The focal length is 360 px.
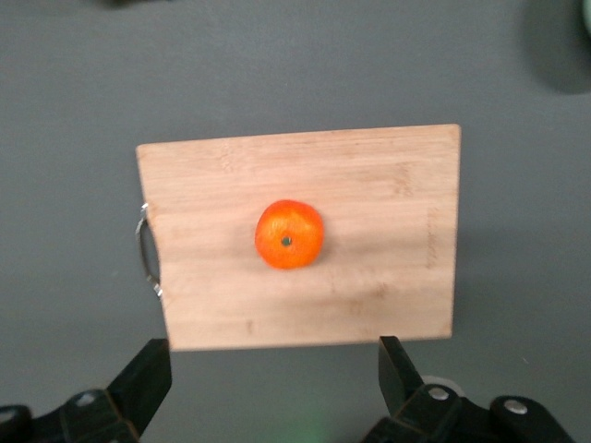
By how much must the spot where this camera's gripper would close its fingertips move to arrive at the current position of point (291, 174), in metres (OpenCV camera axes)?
(0.003, -0.115, 0.208)

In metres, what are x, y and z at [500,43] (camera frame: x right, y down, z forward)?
(0.200, -0.180, 0.352)

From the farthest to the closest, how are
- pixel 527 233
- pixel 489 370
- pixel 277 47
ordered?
pixel 489 370, pixel 527 233, pixel 277 47

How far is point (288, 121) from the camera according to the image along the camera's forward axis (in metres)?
0.372

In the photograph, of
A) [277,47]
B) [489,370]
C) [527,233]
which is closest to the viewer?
[277,47]

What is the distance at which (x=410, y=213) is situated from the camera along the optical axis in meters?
0.379

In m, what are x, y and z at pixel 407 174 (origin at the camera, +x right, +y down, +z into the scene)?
(0.113, -0.052, 0.369)

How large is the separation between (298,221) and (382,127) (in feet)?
0.447

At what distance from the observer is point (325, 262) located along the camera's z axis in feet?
1.295

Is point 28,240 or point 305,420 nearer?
point 28,240

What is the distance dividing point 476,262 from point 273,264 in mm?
234

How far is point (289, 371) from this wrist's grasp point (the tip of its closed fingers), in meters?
0.301

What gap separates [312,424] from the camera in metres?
0.459

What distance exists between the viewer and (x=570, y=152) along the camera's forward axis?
1.231 ft

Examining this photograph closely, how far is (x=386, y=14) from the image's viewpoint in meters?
0.347

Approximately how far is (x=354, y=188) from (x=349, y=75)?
11.5cm

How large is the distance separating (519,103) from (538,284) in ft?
0.674

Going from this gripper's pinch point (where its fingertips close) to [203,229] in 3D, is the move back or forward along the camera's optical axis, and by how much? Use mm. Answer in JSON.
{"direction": "forward", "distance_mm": 223}

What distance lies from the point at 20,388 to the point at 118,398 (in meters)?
0.473

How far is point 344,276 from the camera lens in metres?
0.398

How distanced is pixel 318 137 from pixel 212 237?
0.155 metres

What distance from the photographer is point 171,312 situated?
413 millimetres

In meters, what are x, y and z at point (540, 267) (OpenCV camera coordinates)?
(0.277, 0.048, 0.405)

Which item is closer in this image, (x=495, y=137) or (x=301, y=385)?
(x=495, y=137)

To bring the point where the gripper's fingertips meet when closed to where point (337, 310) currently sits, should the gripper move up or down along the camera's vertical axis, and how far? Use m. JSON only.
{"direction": "down", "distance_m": 0.035}

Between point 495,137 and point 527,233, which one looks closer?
point 495,137

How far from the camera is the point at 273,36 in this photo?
13.88 inches
